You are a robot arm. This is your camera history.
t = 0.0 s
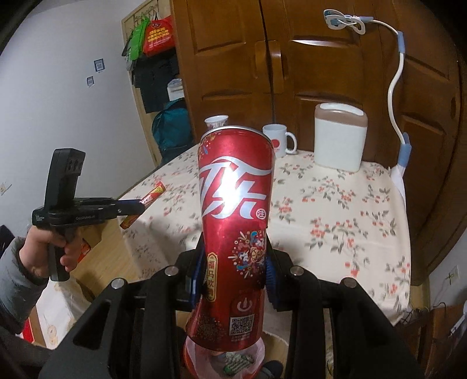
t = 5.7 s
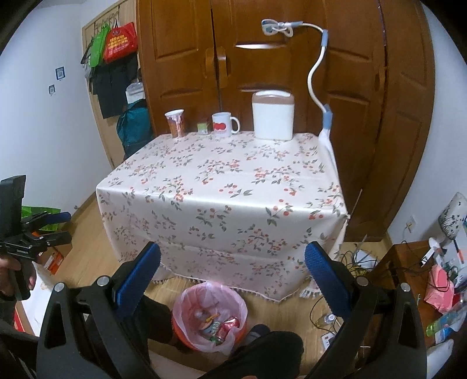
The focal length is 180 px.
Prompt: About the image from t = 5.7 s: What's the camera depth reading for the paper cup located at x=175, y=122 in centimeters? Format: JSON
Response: {"result_cm": 74.2}

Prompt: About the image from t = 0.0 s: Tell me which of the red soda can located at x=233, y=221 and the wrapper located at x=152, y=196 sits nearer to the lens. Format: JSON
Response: {"result": "red soda can"}

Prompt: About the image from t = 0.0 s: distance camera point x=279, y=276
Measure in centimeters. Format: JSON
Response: {"result_cm": 7.7}

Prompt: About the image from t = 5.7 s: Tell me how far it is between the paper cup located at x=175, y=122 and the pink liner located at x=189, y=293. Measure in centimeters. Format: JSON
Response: {"result_cm": 75.9}

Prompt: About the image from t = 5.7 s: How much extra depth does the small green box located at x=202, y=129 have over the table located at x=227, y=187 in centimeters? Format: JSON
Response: {"result_cm": 32.9}

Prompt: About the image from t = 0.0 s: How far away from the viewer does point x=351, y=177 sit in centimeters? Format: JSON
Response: {"result_cm": 44.1}

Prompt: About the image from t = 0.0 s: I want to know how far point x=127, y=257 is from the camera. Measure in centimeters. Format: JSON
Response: {"result_cm": 120.7}

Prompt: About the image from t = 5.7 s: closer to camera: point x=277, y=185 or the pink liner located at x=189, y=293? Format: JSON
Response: {"result": "point x=277, y=185"}

